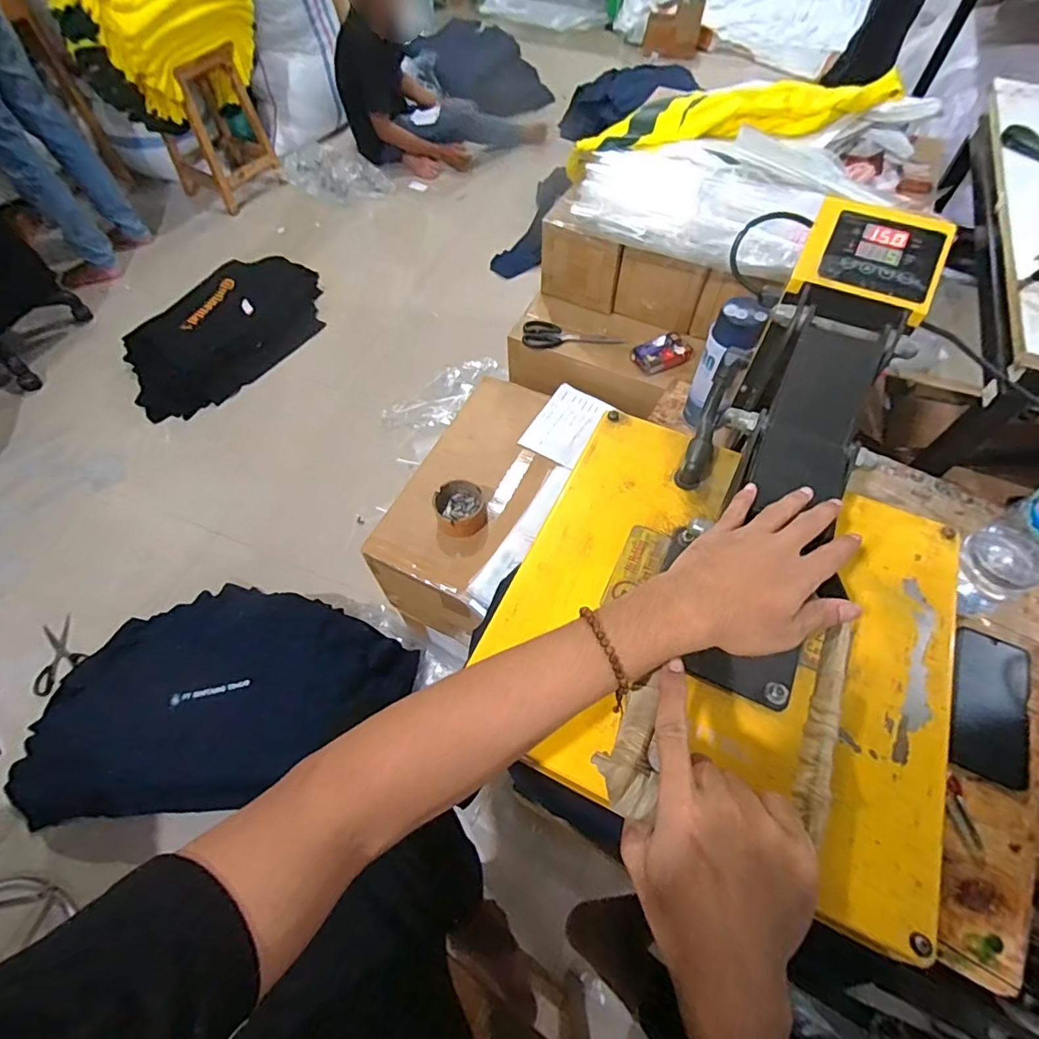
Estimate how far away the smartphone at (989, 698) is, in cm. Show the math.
Edges: (996, 638), (988, 782)
Actual size parallel to the image plane ≈ 16.5 cm
Apparent size = sqrt((996 - 988)^2 + (782 - 638)^2) = 144 px
Focal length ≈ 520 px
Depth = focal length * actual size / apparent size = 520 * 16.5 / 144 = 59.6 cm
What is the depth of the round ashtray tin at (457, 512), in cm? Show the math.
Edges: (460, 479), (460, 537)
Actual size parallel to the image plane ≈ 9.4 cm
Apparent size = 537 - 479 = 58 px
Depth = focal length * actual size / apparent size = 520 * 9.4 / 58 = 84.3 cm
